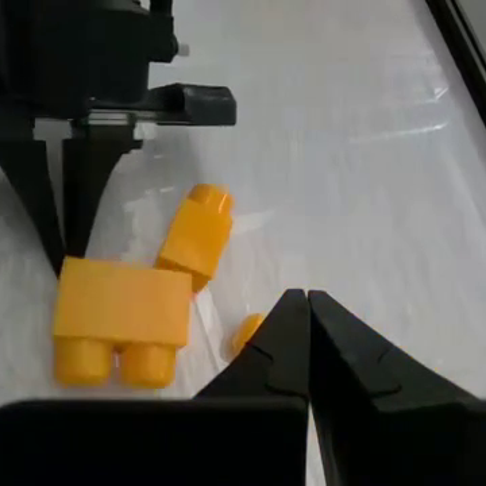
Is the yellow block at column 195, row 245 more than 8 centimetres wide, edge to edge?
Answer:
No
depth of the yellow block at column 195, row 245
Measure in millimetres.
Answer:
235 millimetres
